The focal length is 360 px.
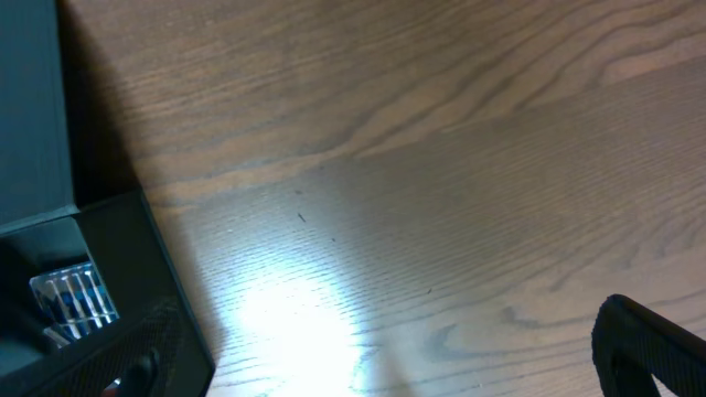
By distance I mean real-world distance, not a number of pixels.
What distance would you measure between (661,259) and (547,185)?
15.0 centimetres

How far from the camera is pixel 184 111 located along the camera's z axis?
0.288 metres

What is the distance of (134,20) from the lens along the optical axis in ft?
0.892

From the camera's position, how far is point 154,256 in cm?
29.6

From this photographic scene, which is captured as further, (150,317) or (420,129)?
(420,129)

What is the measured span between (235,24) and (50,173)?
0.165 m

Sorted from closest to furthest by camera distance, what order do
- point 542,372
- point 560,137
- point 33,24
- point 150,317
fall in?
point 150,317 → point 33,24 → point 560,137 → point 542,372

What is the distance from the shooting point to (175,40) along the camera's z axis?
0.277 m

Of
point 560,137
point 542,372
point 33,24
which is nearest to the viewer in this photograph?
point 33,24

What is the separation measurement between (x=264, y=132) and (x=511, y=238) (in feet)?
0.797

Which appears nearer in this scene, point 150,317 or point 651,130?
point 150,317

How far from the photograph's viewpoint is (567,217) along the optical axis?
1.096 ft

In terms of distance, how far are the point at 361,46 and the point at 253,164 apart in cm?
13.1

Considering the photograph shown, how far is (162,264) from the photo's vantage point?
303 mm

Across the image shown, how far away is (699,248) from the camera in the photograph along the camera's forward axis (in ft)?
1.158

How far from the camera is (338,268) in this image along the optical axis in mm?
325

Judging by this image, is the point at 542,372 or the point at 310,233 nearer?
the point at 310,233

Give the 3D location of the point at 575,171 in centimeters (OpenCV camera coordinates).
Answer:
(20.7, -2.3, 32.5)

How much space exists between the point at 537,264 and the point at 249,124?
0.294m

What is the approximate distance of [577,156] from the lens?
32.3 centimetres

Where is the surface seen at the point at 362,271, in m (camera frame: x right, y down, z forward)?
(0.012, 0.068, 0.327)

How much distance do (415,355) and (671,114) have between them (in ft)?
1.069

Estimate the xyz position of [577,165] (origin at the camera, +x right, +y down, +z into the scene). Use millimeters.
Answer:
(208, -28, 325)
